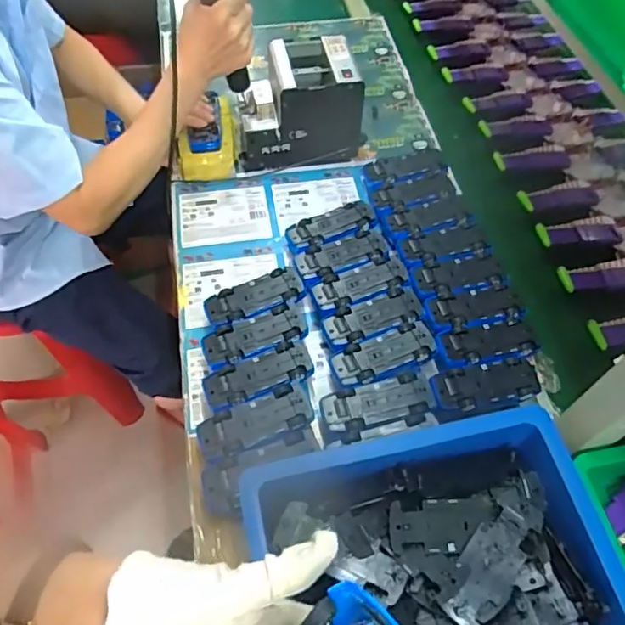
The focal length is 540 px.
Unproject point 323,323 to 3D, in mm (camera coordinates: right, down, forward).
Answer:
(15, 14, 688)

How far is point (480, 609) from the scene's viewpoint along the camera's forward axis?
0.487 m

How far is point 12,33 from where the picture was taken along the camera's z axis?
31.81 inches

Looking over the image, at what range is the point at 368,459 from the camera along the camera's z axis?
1.685ft

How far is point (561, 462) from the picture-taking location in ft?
1.730

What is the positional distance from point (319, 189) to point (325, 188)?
1.0 centimetres

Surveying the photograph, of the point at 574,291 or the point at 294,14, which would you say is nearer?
the point at 574,291

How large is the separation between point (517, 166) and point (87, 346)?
2.542 ft

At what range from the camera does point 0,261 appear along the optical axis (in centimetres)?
90.9

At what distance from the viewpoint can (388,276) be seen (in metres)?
0.718

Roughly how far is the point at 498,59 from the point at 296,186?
51.0 cm

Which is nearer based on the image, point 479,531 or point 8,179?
point 479,531

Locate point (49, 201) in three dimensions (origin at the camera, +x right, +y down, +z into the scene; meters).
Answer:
(-0.351, -0.148, 0.721)

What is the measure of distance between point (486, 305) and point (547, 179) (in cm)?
29.5

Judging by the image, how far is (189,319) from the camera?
73.0 cm

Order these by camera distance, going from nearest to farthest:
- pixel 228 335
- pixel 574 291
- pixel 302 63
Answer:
1. pixel 228 335
2. pixel 574 291
3. pixel 302 63

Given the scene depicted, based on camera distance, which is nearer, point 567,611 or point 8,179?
point 567,611

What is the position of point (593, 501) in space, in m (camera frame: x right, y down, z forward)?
(0.272, 0.183, 0.523)

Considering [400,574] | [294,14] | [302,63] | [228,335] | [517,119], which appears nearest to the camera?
[400,574]

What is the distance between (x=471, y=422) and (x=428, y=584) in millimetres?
154

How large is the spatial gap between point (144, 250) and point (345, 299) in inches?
35.03

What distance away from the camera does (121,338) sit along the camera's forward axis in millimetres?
920

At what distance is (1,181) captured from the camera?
683mm
